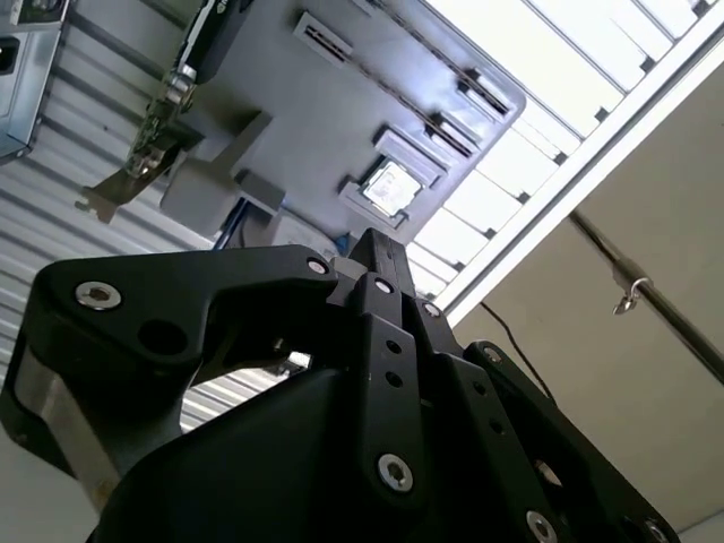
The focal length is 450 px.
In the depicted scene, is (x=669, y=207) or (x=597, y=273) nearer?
(x=669, y=207)

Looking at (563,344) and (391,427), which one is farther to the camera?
(563,344)

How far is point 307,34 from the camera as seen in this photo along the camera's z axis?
0.272 m

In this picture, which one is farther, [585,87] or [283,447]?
[585,87]

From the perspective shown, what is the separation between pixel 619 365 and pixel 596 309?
29.3cm

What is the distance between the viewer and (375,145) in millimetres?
321

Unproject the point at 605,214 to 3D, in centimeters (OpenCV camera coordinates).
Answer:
(68.1, -15.6, 123.5)

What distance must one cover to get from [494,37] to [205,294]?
0.294 metres

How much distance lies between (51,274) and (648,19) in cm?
36.9

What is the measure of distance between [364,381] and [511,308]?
4.636 ft

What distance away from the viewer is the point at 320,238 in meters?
0.353

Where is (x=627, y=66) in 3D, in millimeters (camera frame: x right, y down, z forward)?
(186, -143, 309)

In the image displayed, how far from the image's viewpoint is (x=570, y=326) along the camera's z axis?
1.446 metres

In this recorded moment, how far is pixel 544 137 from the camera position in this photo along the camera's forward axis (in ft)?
1.095

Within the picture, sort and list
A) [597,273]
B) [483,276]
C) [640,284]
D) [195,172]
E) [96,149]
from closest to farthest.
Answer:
[195,172] < [96,149] < [483,276] < [640,284] < [597,273]

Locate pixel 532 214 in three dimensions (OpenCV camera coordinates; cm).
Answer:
(14.2, -4.7, 36.9)

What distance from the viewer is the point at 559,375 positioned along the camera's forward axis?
1.565 metres

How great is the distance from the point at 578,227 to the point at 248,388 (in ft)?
1.617

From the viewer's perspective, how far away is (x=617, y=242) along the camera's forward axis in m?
1.288

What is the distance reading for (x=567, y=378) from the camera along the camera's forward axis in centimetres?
157.3

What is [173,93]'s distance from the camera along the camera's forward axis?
24.8 centimetres

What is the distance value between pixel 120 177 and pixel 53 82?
0.130 metres

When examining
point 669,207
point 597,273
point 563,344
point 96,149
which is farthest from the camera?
point 563,344
